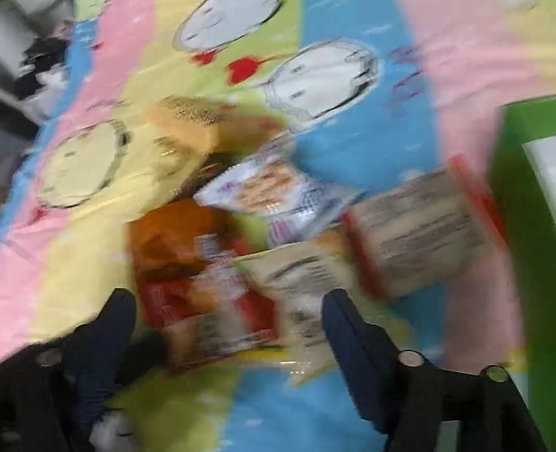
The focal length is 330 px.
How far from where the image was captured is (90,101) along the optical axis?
390mm

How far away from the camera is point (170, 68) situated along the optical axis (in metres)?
0.356

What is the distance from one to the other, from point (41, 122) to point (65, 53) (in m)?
0.180

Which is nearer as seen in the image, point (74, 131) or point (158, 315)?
point (158, 315)

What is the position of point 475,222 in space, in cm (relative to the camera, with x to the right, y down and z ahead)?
(11.8, -0.1, 16.9)

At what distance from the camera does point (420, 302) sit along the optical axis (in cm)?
16.9

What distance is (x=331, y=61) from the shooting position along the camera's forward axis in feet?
0.892

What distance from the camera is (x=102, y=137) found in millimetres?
338

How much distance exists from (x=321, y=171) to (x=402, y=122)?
73 mm

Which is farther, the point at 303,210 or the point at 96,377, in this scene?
the point at 303,210

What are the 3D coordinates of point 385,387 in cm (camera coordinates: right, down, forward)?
(2.8, 4.0, 7.2)

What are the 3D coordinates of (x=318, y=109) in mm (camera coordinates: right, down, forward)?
(35, -94, 254)

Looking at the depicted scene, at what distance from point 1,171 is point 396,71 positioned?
195.7 cm

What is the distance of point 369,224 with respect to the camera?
190mm

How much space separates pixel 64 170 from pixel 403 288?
1.254 feet

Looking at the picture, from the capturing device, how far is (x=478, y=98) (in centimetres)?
20.5

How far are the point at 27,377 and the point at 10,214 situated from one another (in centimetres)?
41.1

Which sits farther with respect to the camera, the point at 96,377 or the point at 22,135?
the point at 22,135

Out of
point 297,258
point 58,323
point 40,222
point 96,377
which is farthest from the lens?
point 40,222

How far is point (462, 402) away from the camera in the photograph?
6.7cm

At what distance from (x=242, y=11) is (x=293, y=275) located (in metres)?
0.369

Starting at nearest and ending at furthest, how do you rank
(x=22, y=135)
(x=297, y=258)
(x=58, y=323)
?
(x=297, y=258) → (x=58, y=323) → (x=22, y=135)

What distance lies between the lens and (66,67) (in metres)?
0.430
